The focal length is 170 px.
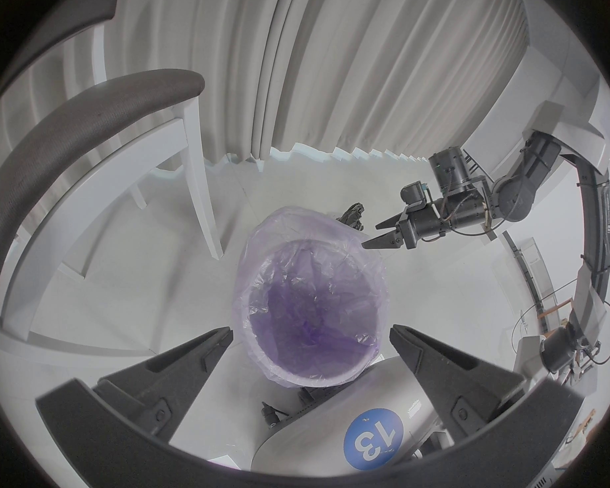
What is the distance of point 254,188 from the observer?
665mm

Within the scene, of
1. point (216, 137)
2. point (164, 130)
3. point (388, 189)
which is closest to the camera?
point (164, 130)

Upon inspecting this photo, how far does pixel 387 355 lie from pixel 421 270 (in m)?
0.430

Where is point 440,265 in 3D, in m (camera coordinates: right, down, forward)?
(0.704, 0.110, 0.751)

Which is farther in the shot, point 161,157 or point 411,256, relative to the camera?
point 411,256

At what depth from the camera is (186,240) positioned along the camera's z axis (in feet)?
1.561

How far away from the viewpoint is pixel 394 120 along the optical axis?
0.941m

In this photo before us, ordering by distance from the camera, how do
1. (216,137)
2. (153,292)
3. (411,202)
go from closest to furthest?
(411,202) < (153,292) < (216,137)

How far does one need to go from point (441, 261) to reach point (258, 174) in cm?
102.5

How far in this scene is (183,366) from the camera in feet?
0.168

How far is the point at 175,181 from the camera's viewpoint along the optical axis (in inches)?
22.58

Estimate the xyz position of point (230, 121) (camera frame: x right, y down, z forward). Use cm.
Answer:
(-29.9, -49.3, 56.8)

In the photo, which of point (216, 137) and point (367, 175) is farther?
point (367, 175)

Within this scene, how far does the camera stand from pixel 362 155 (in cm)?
111.4

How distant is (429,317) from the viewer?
57.1 cm

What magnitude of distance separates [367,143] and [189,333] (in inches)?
52.96

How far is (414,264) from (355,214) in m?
0.442

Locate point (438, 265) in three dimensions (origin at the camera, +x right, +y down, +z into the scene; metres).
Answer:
(0.691, 0.111, 0.747)

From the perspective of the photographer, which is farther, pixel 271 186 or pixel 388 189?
pixel 388 189

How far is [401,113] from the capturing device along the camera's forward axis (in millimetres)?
897

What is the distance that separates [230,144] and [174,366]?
32.22 inches

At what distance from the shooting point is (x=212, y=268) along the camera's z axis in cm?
46.0

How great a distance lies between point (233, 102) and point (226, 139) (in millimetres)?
172
